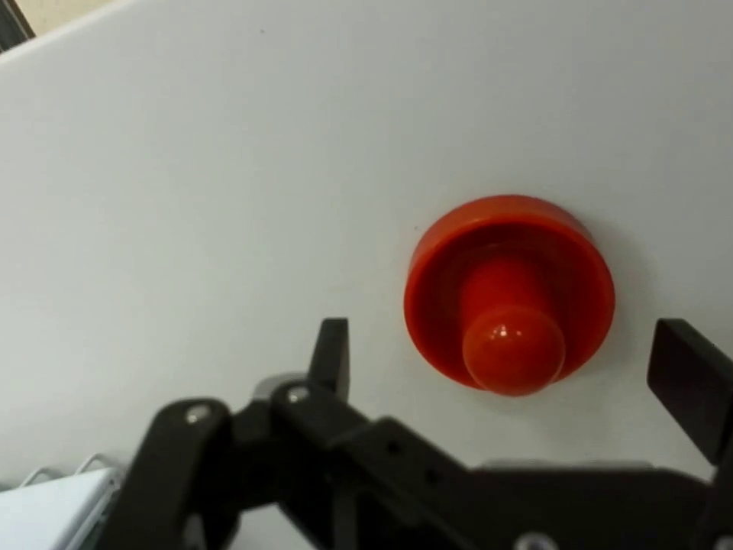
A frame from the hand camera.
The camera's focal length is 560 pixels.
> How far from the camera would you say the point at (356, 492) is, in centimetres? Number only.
9.3
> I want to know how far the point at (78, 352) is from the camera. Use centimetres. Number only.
25.2
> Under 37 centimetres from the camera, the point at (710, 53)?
Yes.
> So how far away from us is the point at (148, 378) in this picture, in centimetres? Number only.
25.3
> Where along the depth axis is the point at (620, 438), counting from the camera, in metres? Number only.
0.233
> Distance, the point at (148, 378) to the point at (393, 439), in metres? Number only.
0.190
